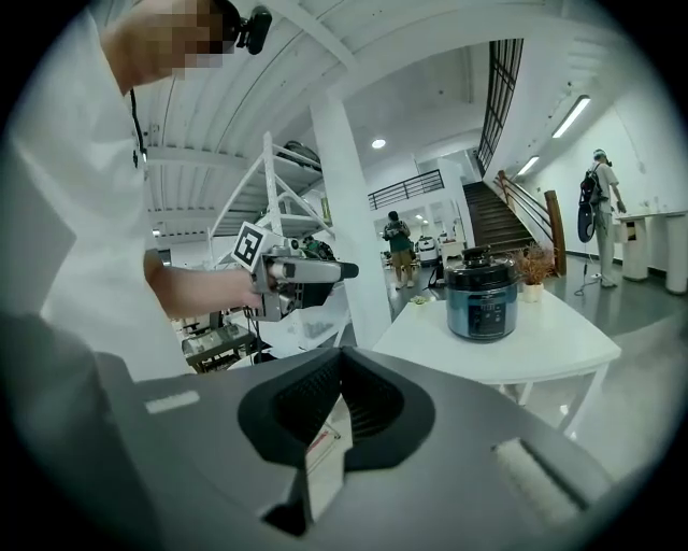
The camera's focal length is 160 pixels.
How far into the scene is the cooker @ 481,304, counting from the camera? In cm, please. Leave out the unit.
37.2

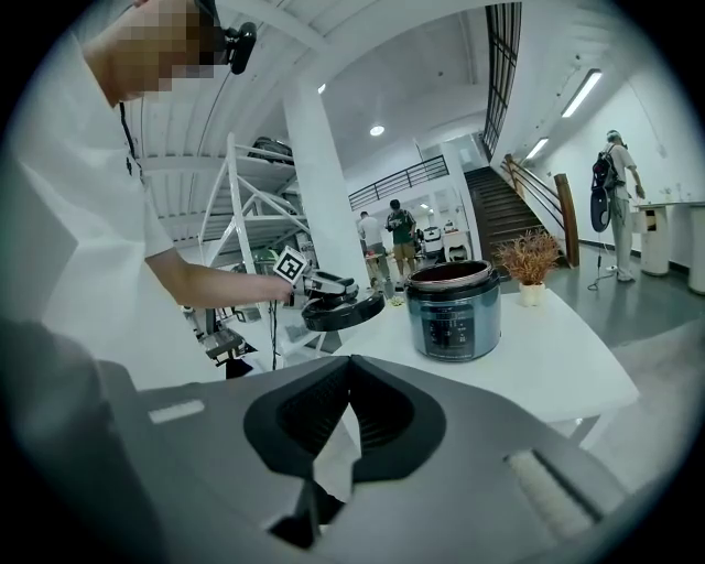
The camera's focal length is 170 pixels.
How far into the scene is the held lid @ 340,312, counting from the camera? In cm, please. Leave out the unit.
37.3

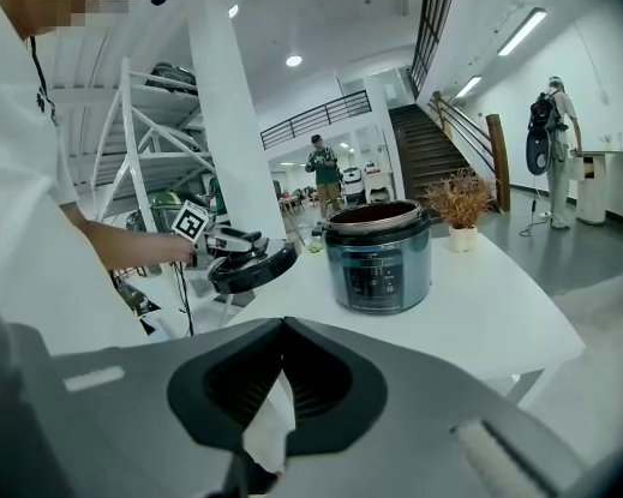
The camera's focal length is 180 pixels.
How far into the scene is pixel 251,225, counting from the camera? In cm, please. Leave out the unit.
99.3

